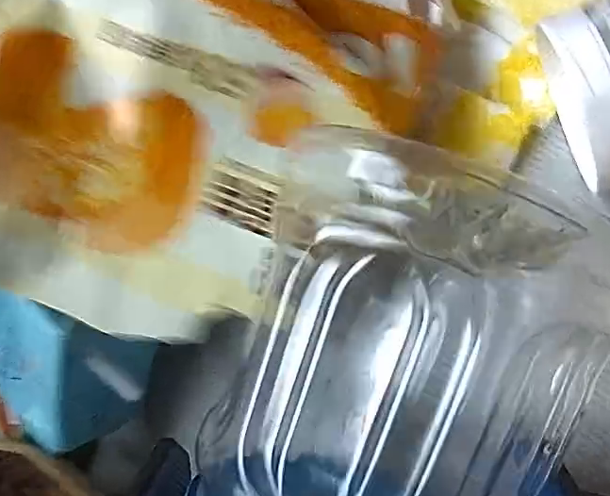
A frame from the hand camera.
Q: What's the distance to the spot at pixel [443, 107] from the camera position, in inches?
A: 5.3 inches
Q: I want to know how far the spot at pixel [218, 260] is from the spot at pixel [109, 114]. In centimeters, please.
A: 3.8 centimeters
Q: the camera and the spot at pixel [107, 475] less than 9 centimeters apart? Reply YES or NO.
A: NO
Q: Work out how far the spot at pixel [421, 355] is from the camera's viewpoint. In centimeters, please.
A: 8.0 centimeters
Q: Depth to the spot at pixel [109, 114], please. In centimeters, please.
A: 11.2 centimeters
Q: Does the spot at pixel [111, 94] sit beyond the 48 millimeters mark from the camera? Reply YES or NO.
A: YES
